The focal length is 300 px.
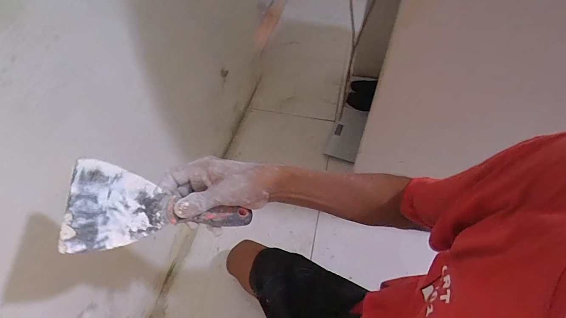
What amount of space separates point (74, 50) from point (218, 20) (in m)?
1.164

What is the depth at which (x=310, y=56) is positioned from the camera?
1339 mm

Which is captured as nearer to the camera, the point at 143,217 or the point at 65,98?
the point at 143,217

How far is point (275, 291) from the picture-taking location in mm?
656

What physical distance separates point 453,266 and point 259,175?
8.49 inches

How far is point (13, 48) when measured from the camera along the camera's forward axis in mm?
349

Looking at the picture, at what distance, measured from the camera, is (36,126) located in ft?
1.283

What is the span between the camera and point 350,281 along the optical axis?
643 millimetres

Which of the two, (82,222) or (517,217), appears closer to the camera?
(517,217)

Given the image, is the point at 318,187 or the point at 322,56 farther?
the point at 322,56

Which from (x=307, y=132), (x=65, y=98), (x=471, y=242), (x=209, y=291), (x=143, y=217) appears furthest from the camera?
(x=307, y=132)

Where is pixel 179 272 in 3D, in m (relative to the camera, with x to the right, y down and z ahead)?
(-0.288, 0.318, 0.853)

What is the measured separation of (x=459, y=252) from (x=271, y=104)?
3.315 ft

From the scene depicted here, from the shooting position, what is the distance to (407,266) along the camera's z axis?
0.843 metres

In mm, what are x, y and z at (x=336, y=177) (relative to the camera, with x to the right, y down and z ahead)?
(71, 24, 404)

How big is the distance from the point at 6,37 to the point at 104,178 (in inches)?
7.82

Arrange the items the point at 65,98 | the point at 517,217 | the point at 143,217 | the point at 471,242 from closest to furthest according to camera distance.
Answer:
the point at 517,217 < the point at 471,242 < the point at 143,217 < the point at 65,98

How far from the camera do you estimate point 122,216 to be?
0.313 metres

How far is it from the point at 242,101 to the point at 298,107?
0.223m

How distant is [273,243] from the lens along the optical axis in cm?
90.9

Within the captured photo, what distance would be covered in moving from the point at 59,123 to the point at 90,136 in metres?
0.054

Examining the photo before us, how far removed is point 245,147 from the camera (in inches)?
45.37

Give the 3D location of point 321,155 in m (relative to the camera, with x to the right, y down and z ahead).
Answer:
(0.138, -0.013, 1.078)
